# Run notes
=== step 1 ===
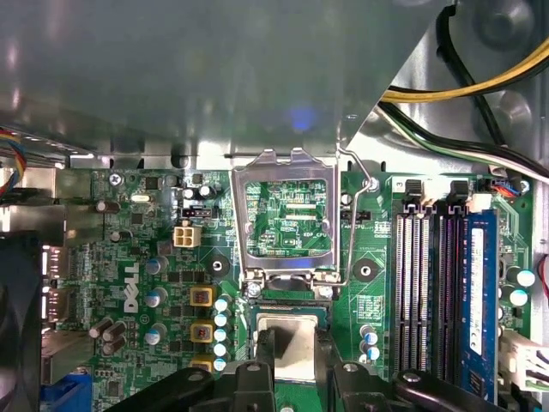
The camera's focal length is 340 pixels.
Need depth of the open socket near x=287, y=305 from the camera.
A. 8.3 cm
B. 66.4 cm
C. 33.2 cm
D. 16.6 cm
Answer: D
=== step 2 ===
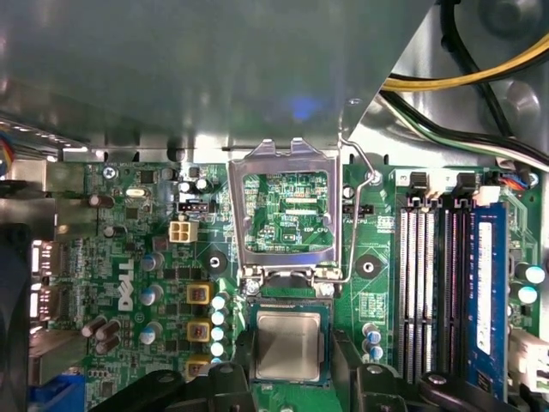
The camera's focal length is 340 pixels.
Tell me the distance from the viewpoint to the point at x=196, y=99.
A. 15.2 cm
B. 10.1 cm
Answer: B
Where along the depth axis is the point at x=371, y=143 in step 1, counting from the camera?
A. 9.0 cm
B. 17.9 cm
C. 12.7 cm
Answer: B
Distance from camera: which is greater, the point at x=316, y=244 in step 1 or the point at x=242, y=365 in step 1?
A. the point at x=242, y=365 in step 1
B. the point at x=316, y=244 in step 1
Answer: B
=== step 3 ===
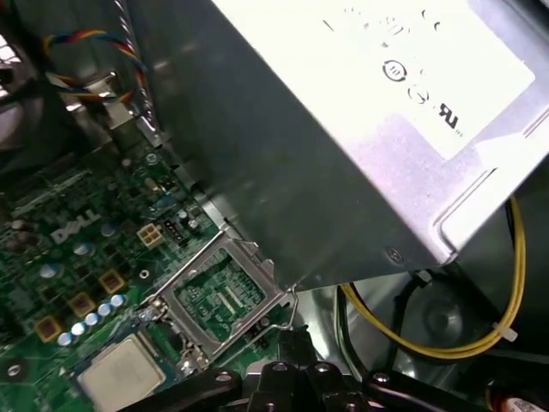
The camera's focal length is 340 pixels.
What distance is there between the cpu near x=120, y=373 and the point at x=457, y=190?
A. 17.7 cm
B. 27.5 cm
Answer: A
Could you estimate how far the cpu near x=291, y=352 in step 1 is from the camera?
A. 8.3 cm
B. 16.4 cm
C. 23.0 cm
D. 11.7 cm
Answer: B
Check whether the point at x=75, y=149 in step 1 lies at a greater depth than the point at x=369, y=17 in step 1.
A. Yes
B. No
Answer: A
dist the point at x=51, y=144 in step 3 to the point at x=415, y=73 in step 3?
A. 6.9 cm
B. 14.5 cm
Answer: B
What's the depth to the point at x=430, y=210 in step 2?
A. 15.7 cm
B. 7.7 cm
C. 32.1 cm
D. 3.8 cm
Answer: A
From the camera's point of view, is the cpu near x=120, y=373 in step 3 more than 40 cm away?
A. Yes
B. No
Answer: B
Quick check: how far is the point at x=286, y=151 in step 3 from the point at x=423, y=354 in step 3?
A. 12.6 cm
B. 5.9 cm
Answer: A
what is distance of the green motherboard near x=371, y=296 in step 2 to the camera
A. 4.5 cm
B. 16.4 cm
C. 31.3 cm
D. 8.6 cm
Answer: B
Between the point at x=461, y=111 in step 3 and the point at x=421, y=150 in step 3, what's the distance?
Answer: 1.8 cm
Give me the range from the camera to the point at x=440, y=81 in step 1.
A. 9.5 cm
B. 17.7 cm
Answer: B
